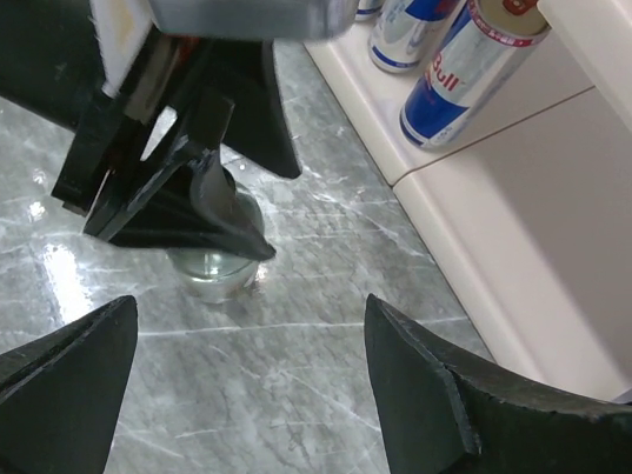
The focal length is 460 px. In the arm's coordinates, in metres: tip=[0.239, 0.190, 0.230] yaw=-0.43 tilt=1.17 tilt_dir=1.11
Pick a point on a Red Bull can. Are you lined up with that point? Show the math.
Red Bull can: pixel (499, 27)
Going straight down, the gripper lands at: (239, 357)
Gap right in the picture: about 0.149 m
Gap up in the picture: about 0.182 m
Picture right, in the arm's axes = (cos(yaw), sin(yaw)) = (cos(-0.43), sin(-0.43)) = (0.909, -0.417)
Picture up, in the arm's axes = (-sin(yaw), cos(yaw)) = (0.417, 0.909)
Move = gap right * picture right + gap up * picture up = 0.149 * (0.909, -0.417) + 0.182 * (0.417, 0.909) = (0.211, 0.103) m
Target = tip + move = (0.239, 0.190) + (0.211, 0.103) = (0.450, 0.293) m
Length of the move = sqrt(0.211^2 + 0.103^2) = 0.235 m
Lined up (within 0.02 m)? 0.235 >= 0.02, so no
